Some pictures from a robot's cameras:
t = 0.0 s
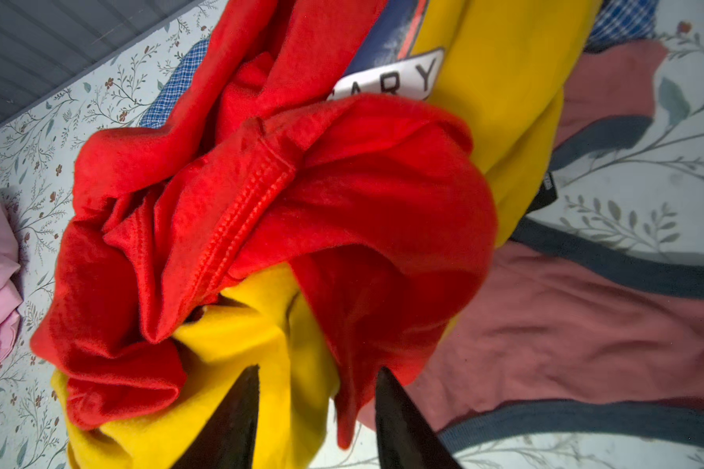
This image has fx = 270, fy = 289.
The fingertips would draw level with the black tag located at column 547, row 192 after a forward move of 0.090 m.
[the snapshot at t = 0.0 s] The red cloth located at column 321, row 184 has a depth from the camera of 0.110 m.
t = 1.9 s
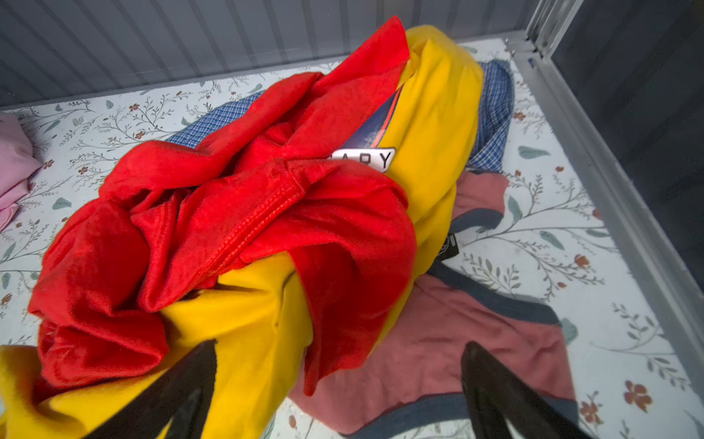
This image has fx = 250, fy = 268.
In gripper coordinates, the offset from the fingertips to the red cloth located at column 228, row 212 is 0.072 m left, 0.013 m up and 0.088 m forward.
